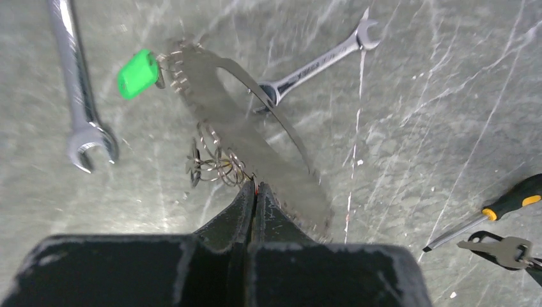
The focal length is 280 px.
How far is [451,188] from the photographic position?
36.1 centimetres

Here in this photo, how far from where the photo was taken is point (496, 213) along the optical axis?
0.357m

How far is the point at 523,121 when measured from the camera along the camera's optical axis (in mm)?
368

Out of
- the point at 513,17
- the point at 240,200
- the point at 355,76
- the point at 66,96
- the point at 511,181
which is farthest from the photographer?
the point at 511,181

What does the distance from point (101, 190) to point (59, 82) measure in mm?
113

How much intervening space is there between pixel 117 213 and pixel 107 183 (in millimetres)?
34

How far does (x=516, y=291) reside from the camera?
402 millimetres

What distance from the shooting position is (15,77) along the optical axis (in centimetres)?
25.8

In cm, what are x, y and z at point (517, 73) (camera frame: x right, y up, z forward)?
(32.4, 10.7, 35.8)

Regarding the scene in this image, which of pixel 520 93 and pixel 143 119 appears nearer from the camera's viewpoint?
pixel 143 119

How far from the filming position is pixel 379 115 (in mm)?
329

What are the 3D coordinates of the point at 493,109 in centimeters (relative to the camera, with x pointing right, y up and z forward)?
(29.2, 6.0, 35.8)

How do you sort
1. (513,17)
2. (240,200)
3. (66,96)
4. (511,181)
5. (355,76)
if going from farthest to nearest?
(511,181), (513,17), (355,76), (66,96), (240,200)

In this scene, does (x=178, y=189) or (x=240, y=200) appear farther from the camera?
(x=178, y=189)

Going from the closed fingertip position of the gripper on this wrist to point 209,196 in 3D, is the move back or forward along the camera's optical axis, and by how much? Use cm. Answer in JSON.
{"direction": "forward", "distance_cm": 15.5}

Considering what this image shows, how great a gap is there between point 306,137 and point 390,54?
0.462 feet

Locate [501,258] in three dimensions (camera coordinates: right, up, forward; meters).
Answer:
(0.180, -0.080, 0.212)

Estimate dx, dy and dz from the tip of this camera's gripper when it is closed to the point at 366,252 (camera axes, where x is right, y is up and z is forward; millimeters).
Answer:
(18, 6, -116)

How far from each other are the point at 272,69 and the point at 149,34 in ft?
0.424

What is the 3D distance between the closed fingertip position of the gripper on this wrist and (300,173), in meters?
0.172

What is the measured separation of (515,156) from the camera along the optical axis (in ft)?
1.225

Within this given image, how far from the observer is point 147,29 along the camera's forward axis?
27.4 cm

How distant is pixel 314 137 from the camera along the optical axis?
0.318 metres

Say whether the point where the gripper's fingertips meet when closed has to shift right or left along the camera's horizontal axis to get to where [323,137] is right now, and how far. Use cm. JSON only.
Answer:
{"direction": "right", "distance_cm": 6.8}

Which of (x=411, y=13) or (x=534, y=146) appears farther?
(x=534, y=146)

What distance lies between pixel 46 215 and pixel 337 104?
1.082ft

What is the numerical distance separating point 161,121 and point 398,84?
0.902 feet
